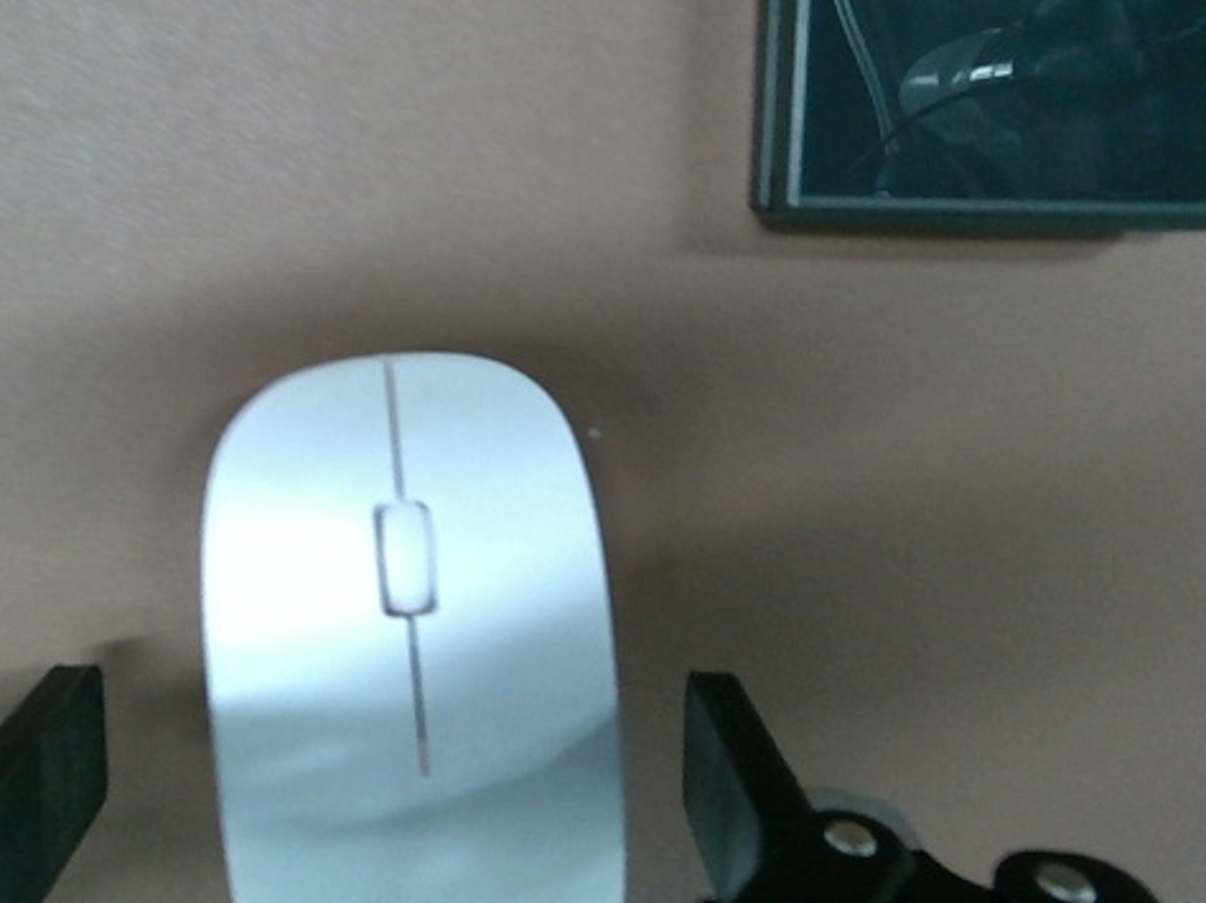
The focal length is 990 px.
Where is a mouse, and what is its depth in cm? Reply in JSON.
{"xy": [413, 693], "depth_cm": 13.2}
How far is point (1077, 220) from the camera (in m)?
0.153
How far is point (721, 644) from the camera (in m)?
0.166
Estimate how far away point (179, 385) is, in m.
0.153
